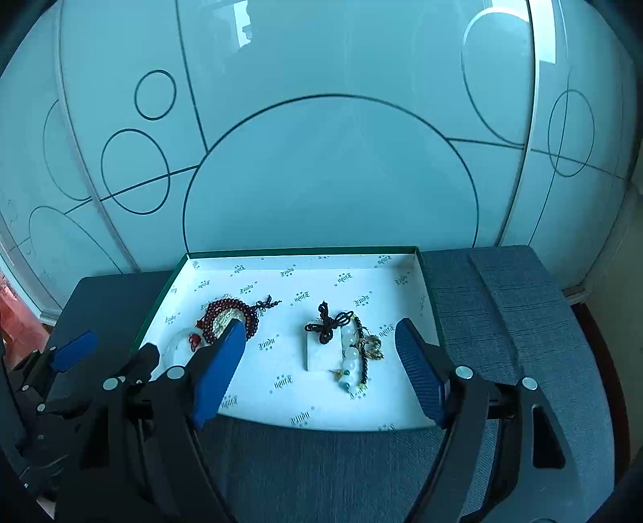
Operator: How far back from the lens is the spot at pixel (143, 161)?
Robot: Roughly 27cm
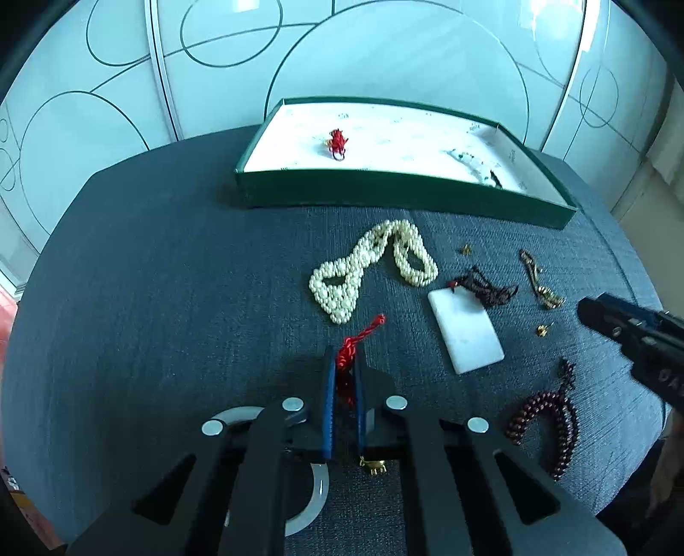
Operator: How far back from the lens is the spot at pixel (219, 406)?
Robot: Roughly 12cm
